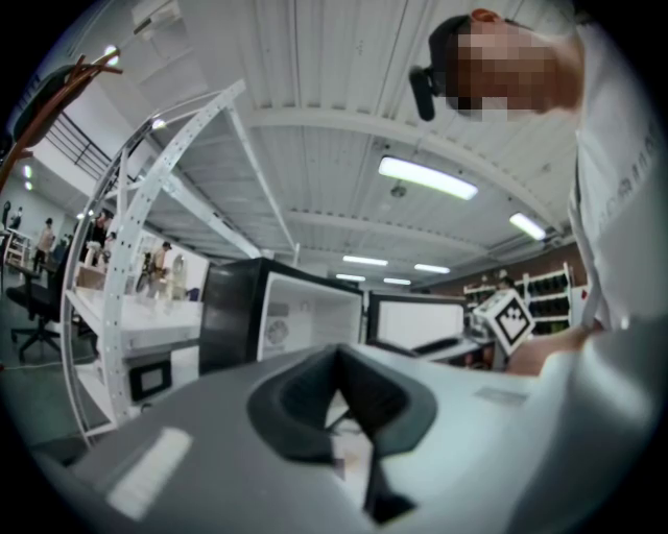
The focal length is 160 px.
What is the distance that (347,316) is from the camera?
55.5 cm

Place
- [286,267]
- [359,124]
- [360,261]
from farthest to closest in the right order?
[360,261] > [359,124] > [286,267]

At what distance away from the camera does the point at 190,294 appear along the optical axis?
2.73 m

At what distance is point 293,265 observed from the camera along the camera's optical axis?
7.117 ft

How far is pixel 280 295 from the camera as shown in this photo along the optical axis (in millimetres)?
509

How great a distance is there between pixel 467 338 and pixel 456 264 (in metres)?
5.44

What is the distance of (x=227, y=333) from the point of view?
258mm

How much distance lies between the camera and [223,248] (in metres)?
0.83

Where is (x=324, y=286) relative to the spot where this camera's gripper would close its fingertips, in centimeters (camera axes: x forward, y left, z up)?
(26.6, 3.5, 0.7)

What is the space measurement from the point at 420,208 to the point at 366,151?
1.43 metres

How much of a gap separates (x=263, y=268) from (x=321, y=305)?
0.41 meters

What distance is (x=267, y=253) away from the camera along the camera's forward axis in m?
2.19

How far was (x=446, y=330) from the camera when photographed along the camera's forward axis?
48.4cm

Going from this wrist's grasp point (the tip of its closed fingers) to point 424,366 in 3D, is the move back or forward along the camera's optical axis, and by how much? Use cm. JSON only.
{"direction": "back", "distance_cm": 4.4}

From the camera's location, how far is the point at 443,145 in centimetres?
112.7

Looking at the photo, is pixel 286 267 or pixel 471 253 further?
pixel 471 253

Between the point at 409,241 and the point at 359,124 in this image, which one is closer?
the point at 359,124

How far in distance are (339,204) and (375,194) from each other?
651mm

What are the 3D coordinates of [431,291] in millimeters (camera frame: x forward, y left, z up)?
(4977, -3364, -855)

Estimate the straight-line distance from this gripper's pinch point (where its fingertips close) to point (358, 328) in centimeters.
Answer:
44.9

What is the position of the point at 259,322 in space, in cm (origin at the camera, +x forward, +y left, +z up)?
(22.9, 12.1, -8.9)

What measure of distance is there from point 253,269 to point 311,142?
6.241 ft

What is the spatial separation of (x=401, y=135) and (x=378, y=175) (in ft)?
2.57

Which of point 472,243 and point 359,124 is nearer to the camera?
point 359,124

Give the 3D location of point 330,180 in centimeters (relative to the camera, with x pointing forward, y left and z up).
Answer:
(209.9, 7.3, 124.7)

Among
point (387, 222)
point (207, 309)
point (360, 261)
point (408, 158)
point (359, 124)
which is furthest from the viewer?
point (360, 261)

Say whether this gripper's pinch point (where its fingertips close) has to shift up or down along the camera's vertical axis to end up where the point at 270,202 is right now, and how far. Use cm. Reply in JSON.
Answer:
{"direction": "up", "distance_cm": 51.5}
